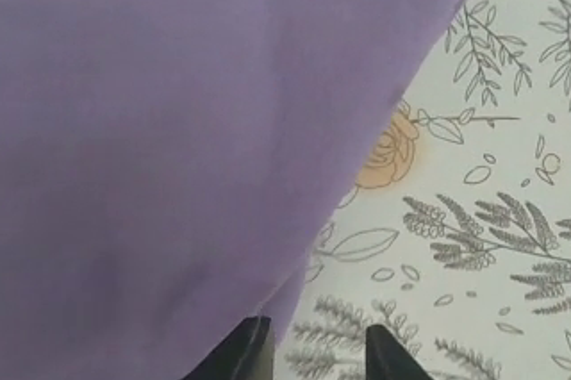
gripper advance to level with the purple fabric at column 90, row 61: 0.087 m.
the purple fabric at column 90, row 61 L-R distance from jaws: Left: 0.065 m.
